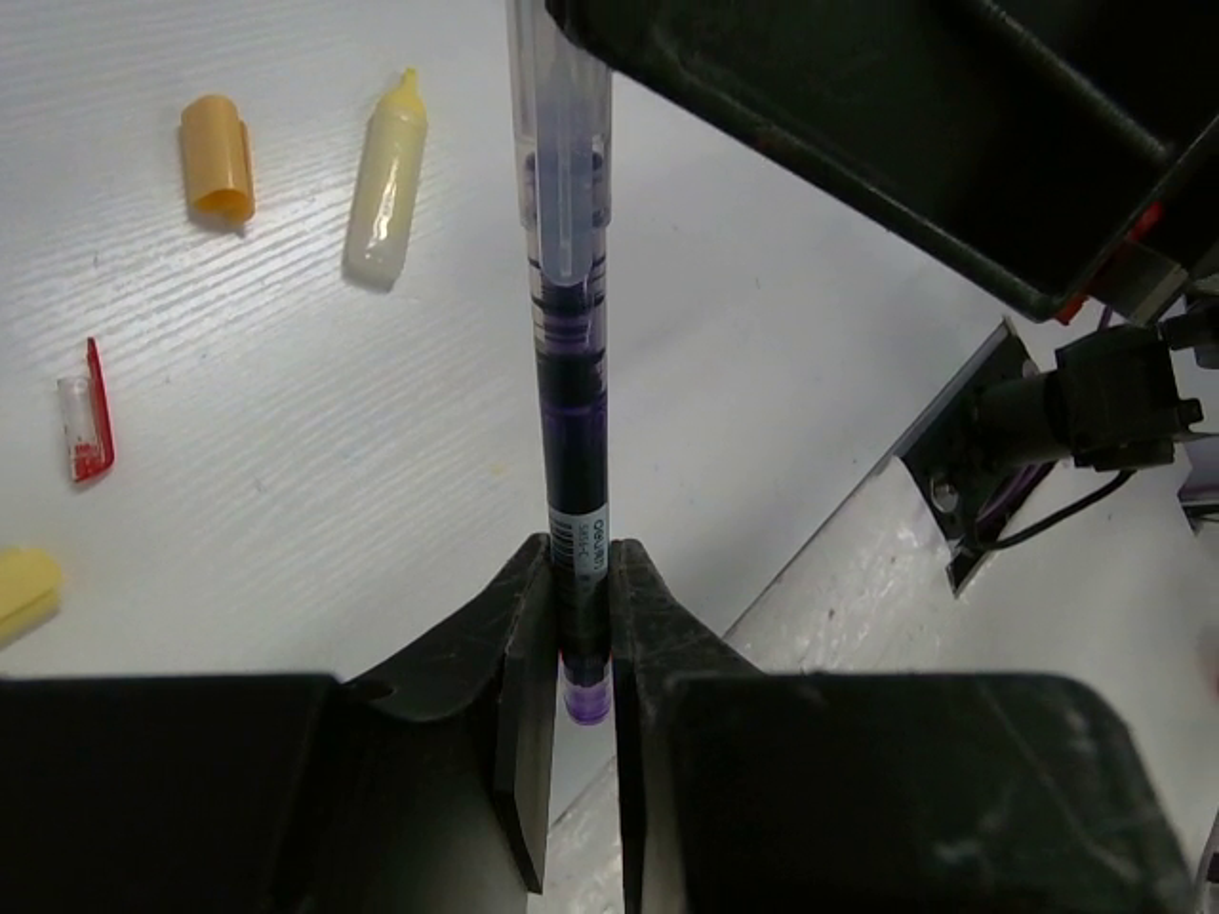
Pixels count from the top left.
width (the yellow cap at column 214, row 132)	2.4 centimeters
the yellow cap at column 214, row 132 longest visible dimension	4.4 centimeters
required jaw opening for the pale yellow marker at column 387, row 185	2.5 centimeters
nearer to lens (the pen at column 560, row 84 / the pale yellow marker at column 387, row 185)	the pen
